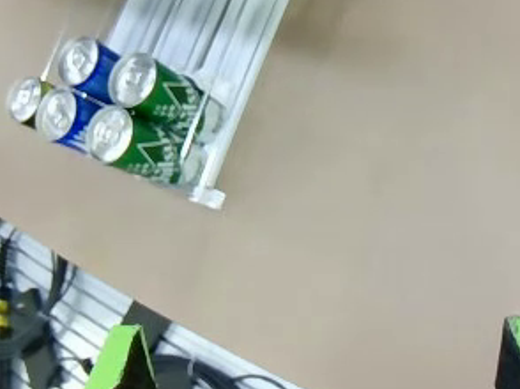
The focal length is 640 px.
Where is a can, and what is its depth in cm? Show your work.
Position in the image: (137, 145)
Endpoints: (132, 172), (155, 124)
Apparent size = √((155 - 132)² + (172 - 124)²) = 53 px
Real size ≈ 4.8 cm
Distance = focal length · real size / apparent size = 640 · 4.8 / 53 = 58.0 cm
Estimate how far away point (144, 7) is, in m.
0.74
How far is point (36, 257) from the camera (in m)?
0.89
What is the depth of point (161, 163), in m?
0.58
